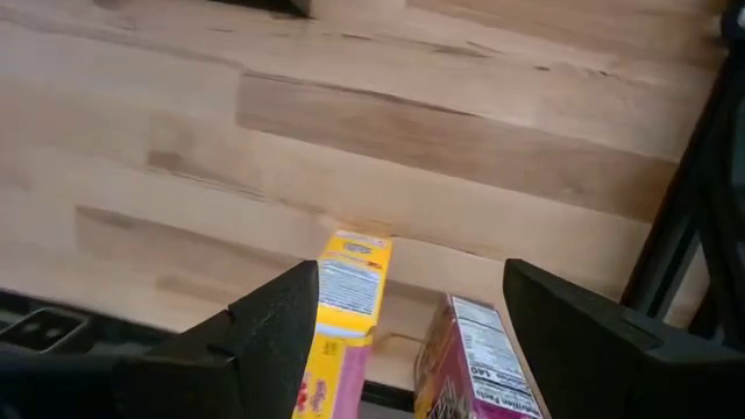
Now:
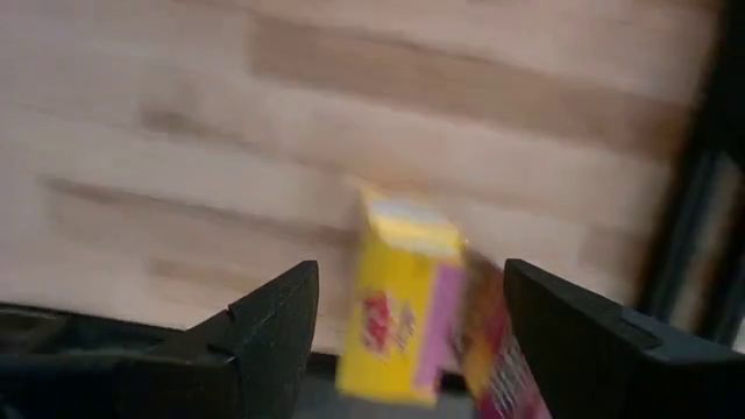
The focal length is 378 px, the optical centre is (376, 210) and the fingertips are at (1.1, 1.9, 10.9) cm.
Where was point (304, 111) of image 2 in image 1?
[287, 157]
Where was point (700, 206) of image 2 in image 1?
[676, 266]
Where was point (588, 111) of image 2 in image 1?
[572, 166]
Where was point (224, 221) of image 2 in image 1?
[218, 248]
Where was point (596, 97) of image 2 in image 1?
[580, 153]
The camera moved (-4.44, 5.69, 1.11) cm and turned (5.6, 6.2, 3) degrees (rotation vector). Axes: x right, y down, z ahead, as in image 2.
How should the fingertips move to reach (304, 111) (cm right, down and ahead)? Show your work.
Match in image 1: (287, 157)
Lens distortion: small
Without the rotation = (287, 157) rotated by (-5.6, -6.2, -3) degrees = (242, 199)
Disparity in y = 199 - 111 = 88 px
Pixels from centre = 199 - 210 = -11 px
Depth = (focal length * move down - pixels from centre * move ahead) / disparity = (378 * 5.69 - (-11) * 1.11) / 88 = (2150.82 - (-12.21)) / 88 = 2163.03 / 88 = 24.6 cm
Right of the camera = (x - centre x) * depth / focal length = (304 - 376) * 24.6 / 378 = -4.7 cm
Down from the camera = (y - centre y) * depth / focal length = (111 - 210) * 24.6 / 378 = -6.4 cm
From the fingertips = (right, down, depth) - fingertips = (-4.7, -6.4, 24.6) - (1.1, 1.9, 10.9) = (-5.8, -8.3, 13.7) cm
Would the fingertips close on that exact spot? no
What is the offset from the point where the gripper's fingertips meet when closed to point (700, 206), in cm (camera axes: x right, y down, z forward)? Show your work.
Match in image 1: (676, 266)
Lens distortion: small
Without the rotation = (676, 266) rotated by (-5.6, -6.2, -3) degrees = (622, 285)
Disparity in y = 285 - 206 = 79 px
Pixels from centre = 285 - 210 = 75 px
Depth = (focal length * move down - pixels from centre * move ahead) / disparity = (378 * 5.69 - 75 * 1.11) / 79 = (2150.82 - 83.25) / 79 = 2067.57 / 79 = 26.2 cm
Right of the camera: about 22.7 cm
Down from the camera: about -0.2 cm
From the fingertips = (right, down, depth) - fingertips = (22.7, -0.2, 26.2) - (1.1, 1.9, 10.9) = (21.6, -2.1, 15.3) cm
Would the fingertips close on that exact spot? no
